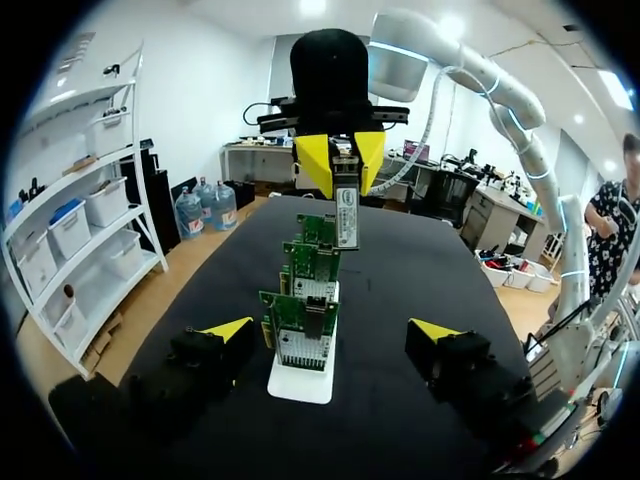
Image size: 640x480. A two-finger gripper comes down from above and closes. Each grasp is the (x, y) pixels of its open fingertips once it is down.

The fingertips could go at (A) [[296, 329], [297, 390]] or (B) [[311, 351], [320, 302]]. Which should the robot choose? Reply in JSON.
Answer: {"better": "B", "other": "finger_hits_object"}

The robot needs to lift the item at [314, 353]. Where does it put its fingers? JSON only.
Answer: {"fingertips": [[250, 317], [347, 323]]}

